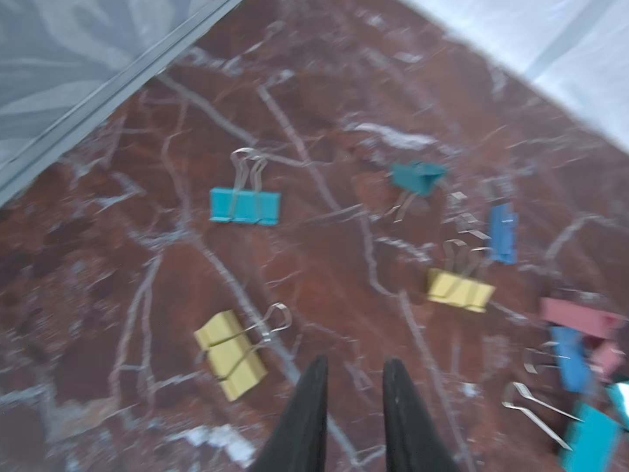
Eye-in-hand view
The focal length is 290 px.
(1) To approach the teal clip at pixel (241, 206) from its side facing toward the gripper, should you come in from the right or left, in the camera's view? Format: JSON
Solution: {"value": "right"}
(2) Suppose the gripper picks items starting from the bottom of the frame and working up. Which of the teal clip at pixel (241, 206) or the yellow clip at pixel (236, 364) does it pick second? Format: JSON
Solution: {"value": "the teal clip"}
